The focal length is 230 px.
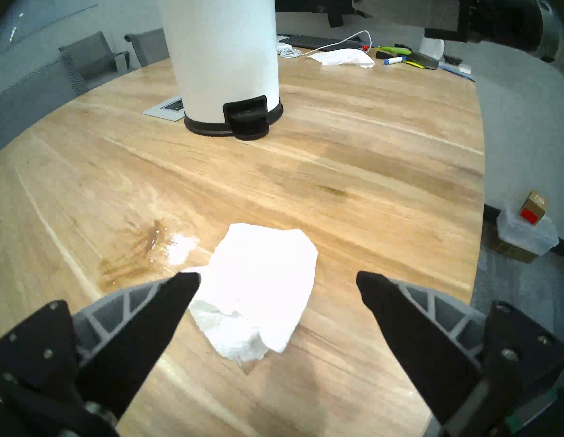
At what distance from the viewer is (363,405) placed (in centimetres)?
12.9

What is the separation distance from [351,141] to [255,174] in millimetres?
157

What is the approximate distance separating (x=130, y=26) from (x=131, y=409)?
8.263ft

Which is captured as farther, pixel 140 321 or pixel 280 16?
pixel 280 16

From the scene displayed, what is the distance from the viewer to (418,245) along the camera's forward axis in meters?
0.209

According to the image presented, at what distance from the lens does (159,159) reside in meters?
0.325

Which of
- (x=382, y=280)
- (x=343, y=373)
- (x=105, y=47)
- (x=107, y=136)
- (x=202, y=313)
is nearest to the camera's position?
(x=382, y=280)

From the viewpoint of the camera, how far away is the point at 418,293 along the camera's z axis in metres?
0.080

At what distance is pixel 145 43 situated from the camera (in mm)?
842

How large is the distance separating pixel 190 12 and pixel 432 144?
380mm

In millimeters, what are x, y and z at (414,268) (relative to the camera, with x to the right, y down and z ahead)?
(115, 43, 193)

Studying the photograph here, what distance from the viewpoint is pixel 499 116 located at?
80.9 cm

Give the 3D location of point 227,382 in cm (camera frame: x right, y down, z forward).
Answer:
(-3.6, 10.8, 14.2)

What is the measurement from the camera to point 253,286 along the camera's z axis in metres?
0.168

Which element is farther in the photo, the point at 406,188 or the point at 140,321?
the point at 406,188

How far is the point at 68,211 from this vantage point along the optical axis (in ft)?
0.844

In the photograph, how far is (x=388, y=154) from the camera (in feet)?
1.025

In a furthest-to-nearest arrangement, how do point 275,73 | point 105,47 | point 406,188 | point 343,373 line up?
point 105,47, point 275,73, point 406,188, point 343,373

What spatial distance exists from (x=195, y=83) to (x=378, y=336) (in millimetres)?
374

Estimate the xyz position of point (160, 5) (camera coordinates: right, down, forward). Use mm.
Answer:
(-164, -287, 247)

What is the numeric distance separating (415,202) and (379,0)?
0.639 ft

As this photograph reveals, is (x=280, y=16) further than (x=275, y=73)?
Yes

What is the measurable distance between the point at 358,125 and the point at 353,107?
0.260ft
